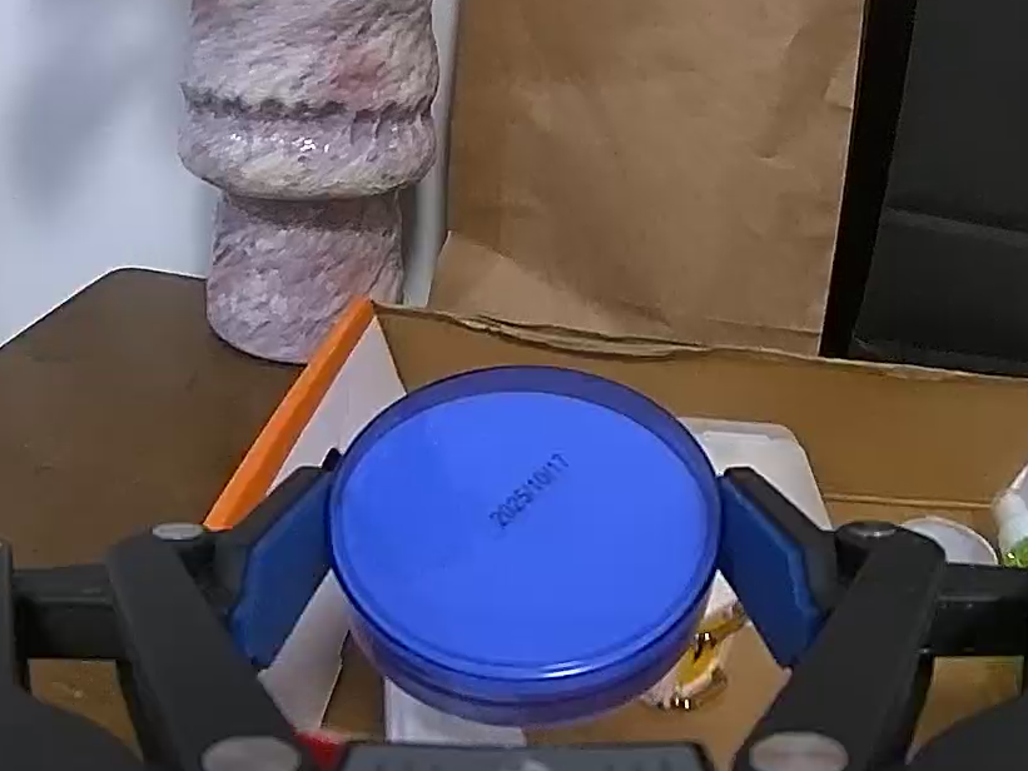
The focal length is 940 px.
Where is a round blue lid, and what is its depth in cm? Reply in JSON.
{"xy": [522, 526], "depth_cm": 14.0}
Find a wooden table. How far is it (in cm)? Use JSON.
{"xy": [34, 438], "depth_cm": 38.2}
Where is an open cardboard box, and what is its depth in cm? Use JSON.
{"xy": [735, 388], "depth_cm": 39.5}
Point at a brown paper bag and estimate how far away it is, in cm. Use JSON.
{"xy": [660, 99], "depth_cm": 45.5}
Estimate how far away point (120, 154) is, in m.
0.59
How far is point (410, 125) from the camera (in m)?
0.46
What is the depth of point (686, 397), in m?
0.40
